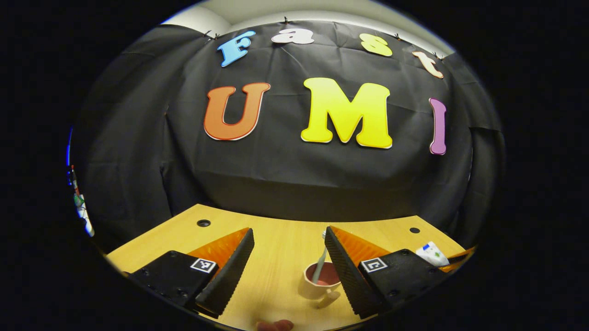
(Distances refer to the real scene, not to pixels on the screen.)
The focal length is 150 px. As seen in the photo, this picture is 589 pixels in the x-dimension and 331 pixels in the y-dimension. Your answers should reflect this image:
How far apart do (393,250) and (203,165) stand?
748 millimetres

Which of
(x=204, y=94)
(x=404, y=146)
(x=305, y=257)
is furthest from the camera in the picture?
(x=204, y=94)

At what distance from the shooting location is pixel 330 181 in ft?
1.545

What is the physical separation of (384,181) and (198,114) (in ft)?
2.684

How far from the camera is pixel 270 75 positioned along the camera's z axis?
0.508 m

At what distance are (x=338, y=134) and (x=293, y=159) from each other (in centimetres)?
18.1

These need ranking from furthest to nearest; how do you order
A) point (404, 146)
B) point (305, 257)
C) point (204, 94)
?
point (204, 94), point (404, 146), point (305, 257)

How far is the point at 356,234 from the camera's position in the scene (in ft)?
1.320

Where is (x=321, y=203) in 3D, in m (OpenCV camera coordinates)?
(0.097, 0.143, 0.486)

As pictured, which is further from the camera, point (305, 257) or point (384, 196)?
point (384, 196)

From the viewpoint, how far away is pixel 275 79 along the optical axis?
1.657 ft

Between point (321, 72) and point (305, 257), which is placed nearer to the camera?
point (305, 257)

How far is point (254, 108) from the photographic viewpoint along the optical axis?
0.505 metres

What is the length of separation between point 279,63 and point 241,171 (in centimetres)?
57.0

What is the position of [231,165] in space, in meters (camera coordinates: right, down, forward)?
(-0.228, -0.008, 0.495)

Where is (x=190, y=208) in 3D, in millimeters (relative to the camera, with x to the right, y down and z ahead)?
(-406, 185, 443)

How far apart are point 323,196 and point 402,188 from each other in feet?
1.077

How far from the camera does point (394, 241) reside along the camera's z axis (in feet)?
1.096

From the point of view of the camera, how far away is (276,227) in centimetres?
44.3

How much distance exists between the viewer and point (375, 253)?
3.16 inches

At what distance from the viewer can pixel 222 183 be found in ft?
1.641

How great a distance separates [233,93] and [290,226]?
644 millimetres

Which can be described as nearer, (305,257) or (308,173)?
(305,257)
